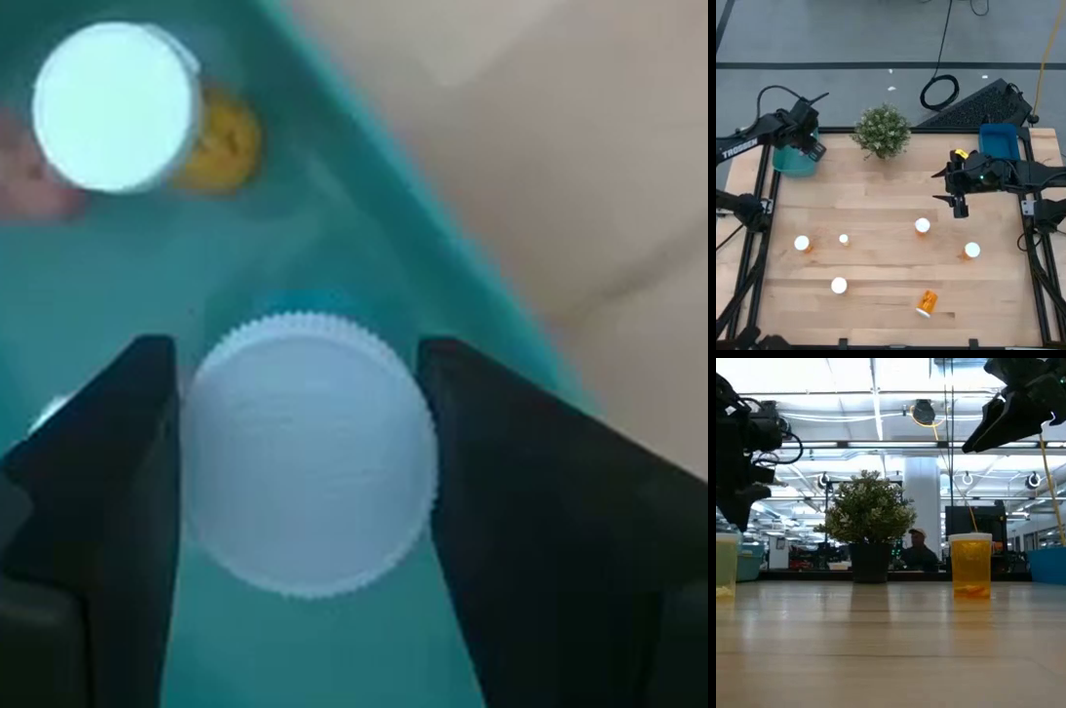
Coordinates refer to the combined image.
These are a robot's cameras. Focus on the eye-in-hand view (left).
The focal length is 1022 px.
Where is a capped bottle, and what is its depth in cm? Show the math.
Position in the image: (297, 457)
Edges: (309, 312), (309, 599)
Size in pixels = 599 − 312 = 287 px
Real size ≈ 2.7 cm
Depth = focal length × real size ÷ size in pixels = 1022 × 2.7 ÷ 287 = 9.6 cm
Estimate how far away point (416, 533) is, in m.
0.096
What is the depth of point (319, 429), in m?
0.096
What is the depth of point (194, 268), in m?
0.216
